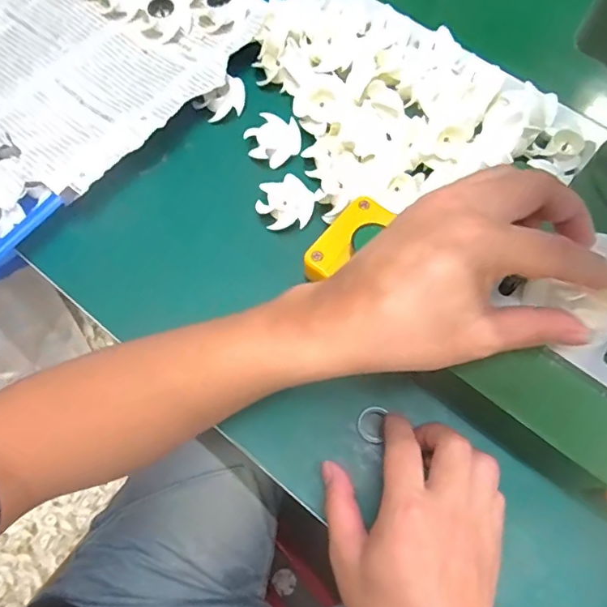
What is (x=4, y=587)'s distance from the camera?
2.567 feet

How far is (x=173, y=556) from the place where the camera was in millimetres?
470

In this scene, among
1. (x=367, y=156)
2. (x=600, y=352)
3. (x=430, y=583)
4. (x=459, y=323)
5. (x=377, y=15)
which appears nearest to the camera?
(x=459, y=323)

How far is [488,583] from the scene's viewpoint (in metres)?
0.261

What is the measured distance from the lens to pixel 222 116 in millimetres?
440

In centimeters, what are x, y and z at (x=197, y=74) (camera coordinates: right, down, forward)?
(-8.7, -18.7, 42.5)

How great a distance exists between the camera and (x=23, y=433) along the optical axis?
286 millimetres

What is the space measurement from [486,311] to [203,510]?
1.233 ft

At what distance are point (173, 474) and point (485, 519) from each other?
323mm

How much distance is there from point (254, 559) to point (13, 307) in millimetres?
609

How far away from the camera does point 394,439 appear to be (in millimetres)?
303

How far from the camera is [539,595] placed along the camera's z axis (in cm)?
30.6

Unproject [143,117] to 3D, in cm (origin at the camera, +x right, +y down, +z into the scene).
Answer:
(-12.7, -14.7, 40.9)

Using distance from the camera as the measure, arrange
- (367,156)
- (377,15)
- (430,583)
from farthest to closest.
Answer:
(377,15) > (367,156) > (430,583)

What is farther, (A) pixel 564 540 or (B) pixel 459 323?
(A) pixel 564 540

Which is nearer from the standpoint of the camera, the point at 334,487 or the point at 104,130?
the point at 334,487

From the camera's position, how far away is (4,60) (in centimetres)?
44.2

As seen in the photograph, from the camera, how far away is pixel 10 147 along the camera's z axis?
1.311 feet

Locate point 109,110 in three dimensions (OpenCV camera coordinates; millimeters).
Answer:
(-157, -157, 422)

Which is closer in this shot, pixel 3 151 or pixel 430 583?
pixel 430 583

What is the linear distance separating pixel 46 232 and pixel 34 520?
0.681 meters

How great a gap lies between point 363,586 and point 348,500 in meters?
0.051

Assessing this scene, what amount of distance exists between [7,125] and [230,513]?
39.5cm
